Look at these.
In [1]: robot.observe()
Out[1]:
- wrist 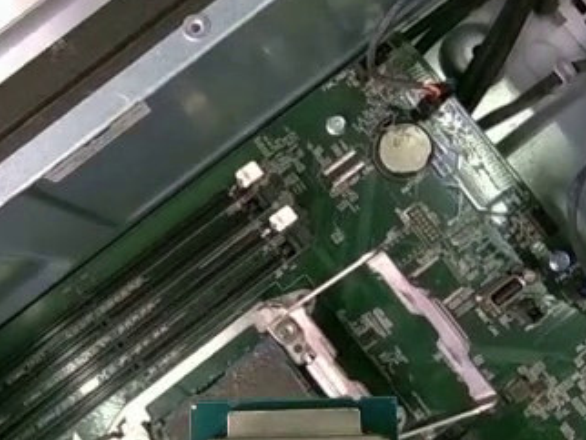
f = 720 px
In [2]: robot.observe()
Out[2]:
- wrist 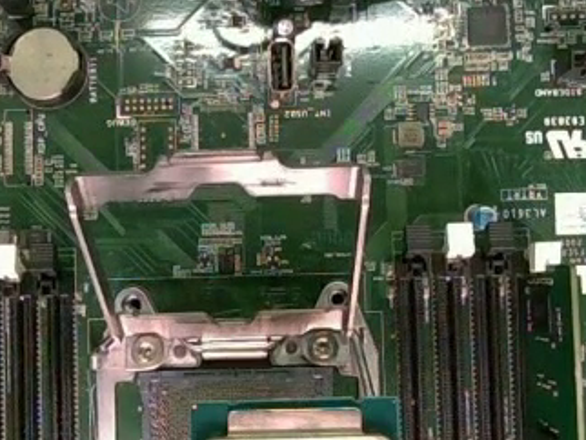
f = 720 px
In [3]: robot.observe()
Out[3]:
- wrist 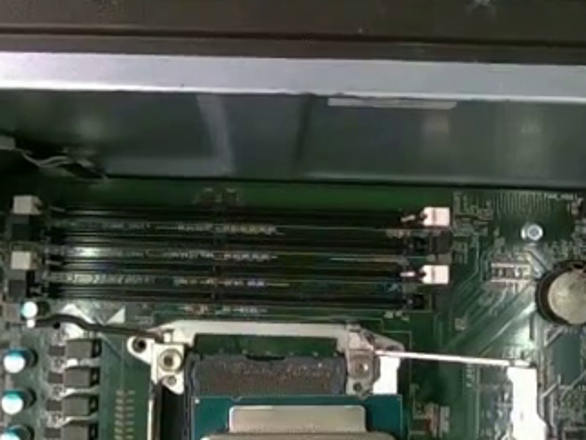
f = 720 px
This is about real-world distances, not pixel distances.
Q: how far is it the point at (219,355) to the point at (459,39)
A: Straight line: 17.0 cm.
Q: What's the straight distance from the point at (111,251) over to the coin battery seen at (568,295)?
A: Roughly 17.0 cm.
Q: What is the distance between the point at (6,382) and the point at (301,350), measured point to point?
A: About 11.1 cm apart.
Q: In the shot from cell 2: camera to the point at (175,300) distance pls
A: Roughly 19.5 cm from the viewpoint.
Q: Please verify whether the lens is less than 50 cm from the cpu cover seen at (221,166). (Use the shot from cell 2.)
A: yes
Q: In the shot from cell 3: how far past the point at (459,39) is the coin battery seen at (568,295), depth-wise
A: I'd say 14.1 cm.
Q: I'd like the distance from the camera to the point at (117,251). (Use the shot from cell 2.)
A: Estimated at 19.5 cm.
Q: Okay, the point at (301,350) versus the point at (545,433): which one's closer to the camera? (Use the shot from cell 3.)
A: The point at (545,433) is closest.
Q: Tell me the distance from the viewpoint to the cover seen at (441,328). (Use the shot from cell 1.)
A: About 22.5 cm from the camera.
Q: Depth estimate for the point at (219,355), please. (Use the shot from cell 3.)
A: The point at (219,355) sits about 26.5 cm away.
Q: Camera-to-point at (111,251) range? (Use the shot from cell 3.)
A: The point at (111,251) sits about 26.8 cm away.
